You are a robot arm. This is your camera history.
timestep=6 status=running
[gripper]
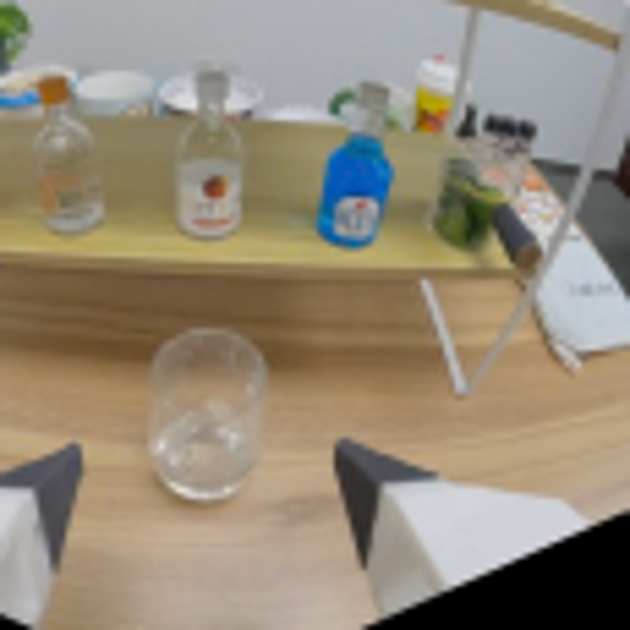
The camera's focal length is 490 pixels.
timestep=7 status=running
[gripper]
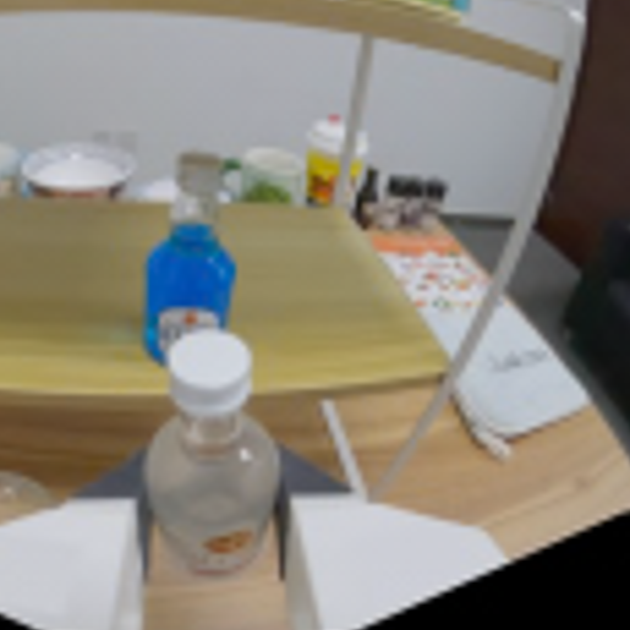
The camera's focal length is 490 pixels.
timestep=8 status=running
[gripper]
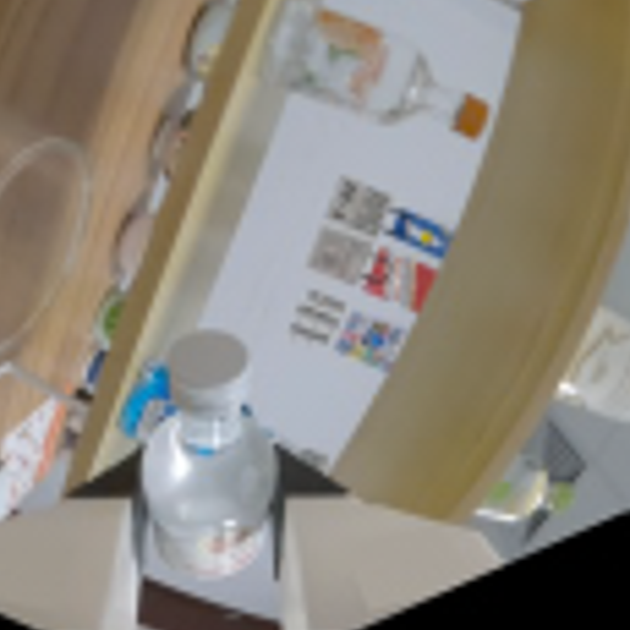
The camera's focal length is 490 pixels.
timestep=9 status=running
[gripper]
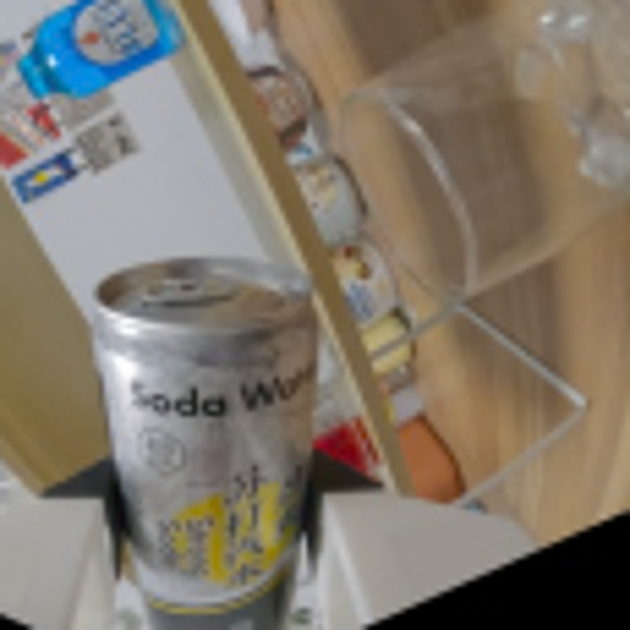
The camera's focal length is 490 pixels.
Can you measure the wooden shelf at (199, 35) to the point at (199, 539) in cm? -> ~15.5 cm
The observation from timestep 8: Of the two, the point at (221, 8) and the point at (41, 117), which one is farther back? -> the point at (221, 8)
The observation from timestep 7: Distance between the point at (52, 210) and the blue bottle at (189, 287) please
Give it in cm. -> ~18.6 cm
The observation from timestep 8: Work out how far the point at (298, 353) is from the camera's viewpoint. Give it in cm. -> ~215.0 cm
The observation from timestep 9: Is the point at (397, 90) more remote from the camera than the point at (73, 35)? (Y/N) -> N
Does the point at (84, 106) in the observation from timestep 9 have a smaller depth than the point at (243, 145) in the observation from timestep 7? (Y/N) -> Y
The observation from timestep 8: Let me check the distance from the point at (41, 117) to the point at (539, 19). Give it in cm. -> ~37.8 cm
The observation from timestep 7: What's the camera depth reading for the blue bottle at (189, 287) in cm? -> ~19.3 cm
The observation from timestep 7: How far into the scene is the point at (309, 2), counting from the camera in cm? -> ~12.0 cm
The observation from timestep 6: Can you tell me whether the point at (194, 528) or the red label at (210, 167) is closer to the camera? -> the red label at (210, 167)
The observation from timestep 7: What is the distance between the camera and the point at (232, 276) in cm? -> ~20.8 cm
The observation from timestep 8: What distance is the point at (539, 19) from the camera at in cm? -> ~27.3 cm
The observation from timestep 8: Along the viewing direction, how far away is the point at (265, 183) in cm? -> ~193.2 cm
